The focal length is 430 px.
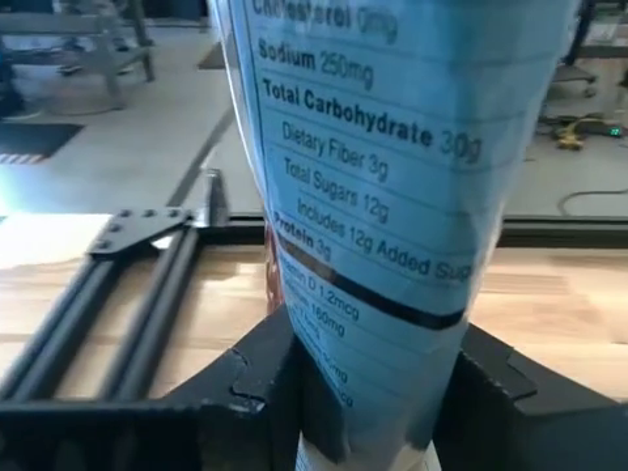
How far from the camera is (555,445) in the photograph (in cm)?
4.8

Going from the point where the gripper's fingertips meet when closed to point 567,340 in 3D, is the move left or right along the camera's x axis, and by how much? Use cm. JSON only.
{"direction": "right", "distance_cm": 15.4}

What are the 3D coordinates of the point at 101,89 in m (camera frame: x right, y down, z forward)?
(-1.550, -1.064, 3.105)

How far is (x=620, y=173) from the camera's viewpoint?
216.4 cm

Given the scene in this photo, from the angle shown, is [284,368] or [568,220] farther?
[568,220]

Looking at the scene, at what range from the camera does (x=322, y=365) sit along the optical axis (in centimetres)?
7.3

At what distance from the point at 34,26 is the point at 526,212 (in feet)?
11.408

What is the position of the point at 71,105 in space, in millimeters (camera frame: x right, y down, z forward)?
(-1650, -885, 2895)

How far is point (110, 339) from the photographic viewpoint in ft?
0.920

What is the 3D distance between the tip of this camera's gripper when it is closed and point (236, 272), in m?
0.233

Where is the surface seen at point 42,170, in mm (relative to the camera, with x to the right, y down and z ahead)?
(-1390, -332, 2178)

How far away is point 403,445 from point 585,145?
2.862m

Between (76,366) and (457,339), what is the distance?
270 mm

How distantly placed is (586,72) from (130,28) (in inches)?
143.13

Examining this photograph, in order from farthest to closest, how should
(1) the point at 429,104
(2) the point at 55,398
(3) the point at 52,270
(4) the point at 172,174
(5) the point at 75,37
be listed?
(5) the point at 75,37, (4) the point at 172,174, (3) the point at 52,270, (2) the point at 55,398, (1) the point at 429,104

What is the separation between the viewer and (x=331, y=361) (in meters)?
0.071

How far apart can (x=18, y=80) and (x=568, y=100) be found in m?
4.085

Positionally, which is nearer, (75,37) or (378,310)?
(378,310)

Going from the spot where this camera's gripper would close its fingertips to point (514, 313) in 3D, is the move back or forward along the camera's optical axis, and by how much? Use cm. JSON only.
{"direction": "forward", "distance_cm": 18.2}

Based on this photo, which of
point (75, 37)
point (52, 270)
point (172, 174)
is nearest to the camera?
point (52, 270)

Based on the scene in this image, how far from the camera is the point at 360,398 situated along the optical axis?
7.0 cm

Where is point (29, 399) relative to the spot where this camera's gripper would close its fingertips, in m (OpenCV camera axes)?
(-0.167, 0.069, 0.120)

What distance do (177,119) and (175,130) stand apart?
162 millimetres

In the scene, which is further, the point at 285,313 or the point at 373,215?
the point at 285,313

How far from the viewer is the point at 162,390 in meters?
0.250

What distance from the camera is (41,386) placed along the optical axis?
0.239 metres

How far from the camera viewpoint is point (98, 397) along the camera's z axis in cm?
23.6
